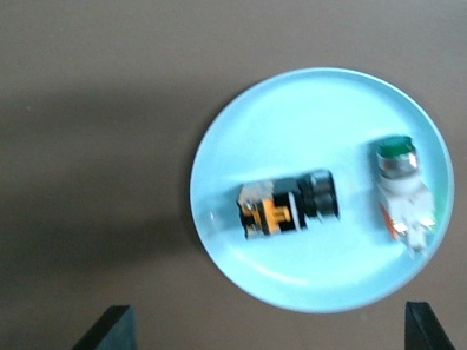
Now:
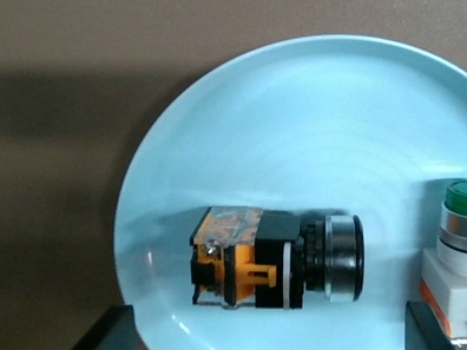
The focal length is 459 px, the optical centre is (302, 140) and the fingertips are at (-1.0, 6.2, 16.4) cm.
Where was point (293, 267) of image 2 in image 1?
[297, 206]
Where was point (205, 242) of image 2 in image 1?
[245, 202]
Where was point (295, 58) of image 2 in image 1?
[278, 85]
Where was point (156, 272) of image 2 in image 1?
[218, 226]
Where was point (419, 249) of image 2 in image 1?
[372, 183]
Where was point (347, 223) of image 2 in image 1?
[324, 176]
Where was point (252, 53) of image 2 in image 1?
[253, 88]
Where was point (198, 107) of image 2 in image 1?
[226, 125]
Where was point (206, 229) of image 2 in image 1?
[244, 195]
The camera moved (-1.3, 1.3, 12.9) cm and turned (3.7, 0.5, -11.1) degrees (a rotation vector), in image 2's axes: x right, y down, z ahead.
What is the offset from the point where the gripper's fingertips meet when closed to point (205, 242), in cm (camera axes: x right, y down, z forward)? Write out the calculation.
Match in image 1: (245, 202)
Lens distortion: small, but there's too little parallax to triangulate reliably
Estimated depth ≈ 17.3 cm
Right of the camera = (x − centre x) × depth / focal length = (205 − 302) × 17.3 / 459 = -3.7 cm
Down from the camera = (y − centre y) × depth / focal length = (242 − 140) × 17.3 / 459 = 3.8 cm
From the fingertips = (right, down, depth) − fingertips = (-3.7, 3.8, 17.3) − (-1.0, 6.2, 16.4) = (-2.7, -2.4, 0.9) cm
Between the fingers? no
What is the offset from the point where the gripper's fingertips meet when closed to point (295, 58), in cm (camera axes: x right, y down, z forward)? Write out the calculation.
Match in image 1: (278, 85)
Lens distortion: small
Without the rotation = (278, 85) rotated by (-3.7, -0.5, 11.1) degrees = (282, 111)
Disparity in y = 111 − 58 = 53 px
Pixels from centre = 111 − 140 = -29 px
Depth = (focal length × move down − pixels from centre × move ahead) / disparity = (459 × 1.3 − (-29) × 12.9) / 53 = (596.7 − (-374.1)) / 53 = 970.8 / 53 = 18.3 cm
Right of the camera = (x − centre x) × depth / focal length = (295 − 302) × 18.3 / 459 = -0.3 cm
Down from the camera = (y − centre y) × depth / focal length = (58 − 140) × 18.3 / 459 = -3.3 cm
From the fingertips = (right, down, depth) − fingertips = (-0.3, -3.3, 18.3) − (-1.0, 6.2, 16.4) = (0.7, -9.5, 1.9) cm
Between the fingers? no
